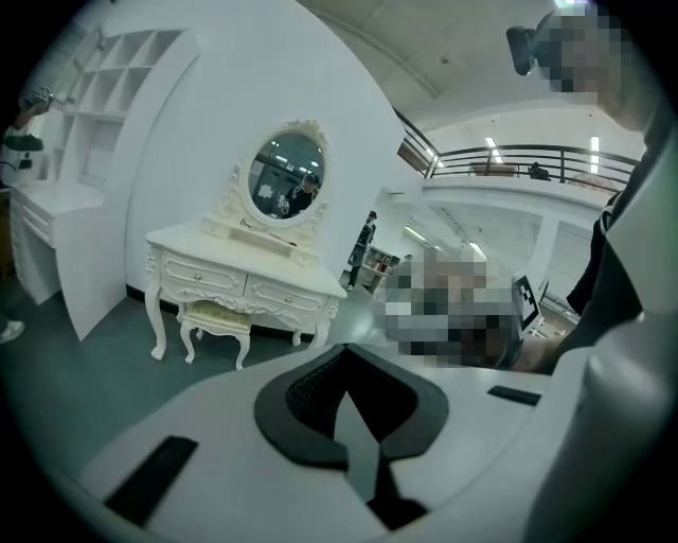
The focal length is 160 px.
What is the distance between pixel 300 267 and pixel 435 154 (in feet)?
11.909

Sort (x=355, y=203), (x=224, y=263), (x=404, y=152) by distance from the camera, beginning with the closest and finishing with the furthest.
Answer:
(x=224, y=263), (x=355, y=203), (x=404, y=152)

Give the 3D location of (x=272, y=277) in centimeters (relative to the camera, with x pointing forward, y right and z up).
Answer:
(66.0, -29.2, -3.4)

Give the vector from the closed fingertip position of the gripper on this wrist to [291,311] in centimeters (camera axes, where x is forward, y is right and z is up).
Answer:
(62.7, -24.1, -14.7)

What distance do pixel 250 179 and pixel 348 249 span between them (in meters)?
0.801

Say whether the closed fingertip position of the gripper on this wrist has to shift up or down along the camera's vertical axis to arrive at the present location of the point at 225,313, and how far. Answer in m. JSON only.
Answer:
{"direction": "down", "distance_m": 0.178}

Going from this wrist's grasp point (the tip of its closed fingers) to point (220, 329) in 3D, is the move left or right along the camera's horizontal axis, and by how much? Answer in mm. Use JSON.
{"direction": "left", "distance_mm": 621}

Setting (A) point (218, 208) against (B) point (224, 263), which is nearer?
(B) point (224, 263)

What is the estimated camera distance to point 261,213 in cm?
87.5

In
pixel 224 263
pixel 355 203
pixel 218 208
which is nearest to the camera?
pixel 224 263

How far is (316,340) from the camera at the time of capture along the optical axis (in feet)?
2.812

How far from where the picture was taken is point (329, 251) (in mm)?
1129

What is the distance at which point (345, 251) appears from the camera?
1187 mm

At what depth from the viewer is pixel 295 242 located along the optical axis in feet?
3.288

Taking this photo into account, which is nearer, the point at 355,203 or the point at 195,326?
the point at 195,326

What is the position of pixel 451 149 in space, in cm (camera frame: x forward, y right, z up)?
(233.9, 220.8, 239.6)

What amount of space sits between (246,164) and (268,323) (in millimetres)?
1161

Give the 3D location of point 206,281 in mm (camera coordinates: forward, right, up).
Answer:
(558, -567, -51)

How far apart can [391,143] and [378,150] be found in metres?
0.138

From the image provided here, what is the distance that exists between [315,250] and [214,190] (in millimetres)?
735

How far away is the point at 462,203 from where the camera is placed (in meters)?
2.071

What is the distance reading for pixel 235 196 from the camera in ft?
2.580

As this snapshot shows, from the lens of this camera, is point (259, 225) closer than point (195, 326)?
No

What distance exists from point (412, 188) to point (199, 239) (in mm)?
3332

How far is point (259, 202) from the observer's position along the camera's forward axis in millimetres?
866

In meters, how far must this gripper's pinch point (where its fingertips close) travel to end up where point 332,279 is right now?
0.835

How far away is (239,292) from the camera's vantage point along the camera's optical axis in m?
0.642
